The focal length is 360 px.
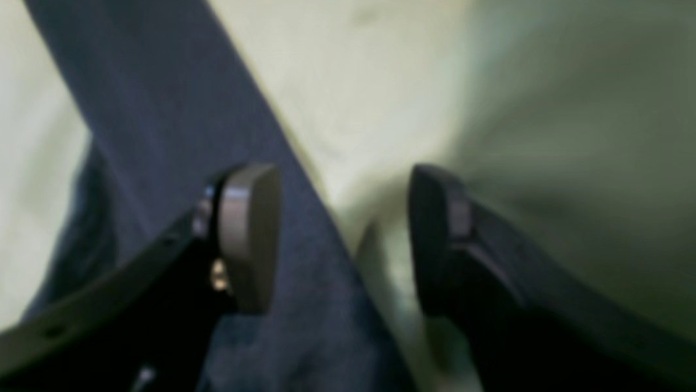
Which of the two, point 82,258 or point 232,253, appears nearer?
point 232,253

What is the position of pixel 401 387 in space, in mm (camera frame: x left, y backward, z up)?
(-20, -135, -74)

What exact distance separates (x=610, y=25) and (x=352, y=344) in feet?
0.56

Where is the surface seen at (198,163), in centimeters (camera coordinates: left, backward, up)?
(7.1, -16.8, 1.5)

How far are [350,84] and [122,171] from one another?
0.12m

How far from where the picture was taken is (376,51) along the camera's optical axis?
0.551 ft

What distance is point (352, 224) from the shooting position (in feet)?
0.49

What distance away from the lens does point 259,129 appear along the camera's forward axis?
16.7 centimetres

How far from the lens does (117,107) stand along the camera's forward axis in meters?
0.18

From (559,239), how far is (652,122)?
62 millimetres

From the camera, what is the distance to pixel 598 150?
5.74 inches

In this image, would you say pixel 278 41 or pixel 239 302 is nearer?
pixel 239 302

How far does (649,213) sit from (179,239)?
0.537 feet

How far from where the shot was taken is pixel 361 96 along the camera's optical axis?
164 millimetres

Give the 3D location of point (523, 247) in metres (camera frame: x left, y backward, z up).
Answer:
(-0.037, -0.075, -0.011)

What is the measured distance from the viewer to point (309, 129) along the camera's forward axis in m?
0.16

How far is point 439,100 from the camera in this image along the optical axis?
0.16 m

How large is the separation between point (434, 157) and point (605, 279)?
3.09 inches

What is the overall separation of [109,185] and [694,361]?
0.682 ft

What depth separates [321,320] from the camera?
0.14 meters
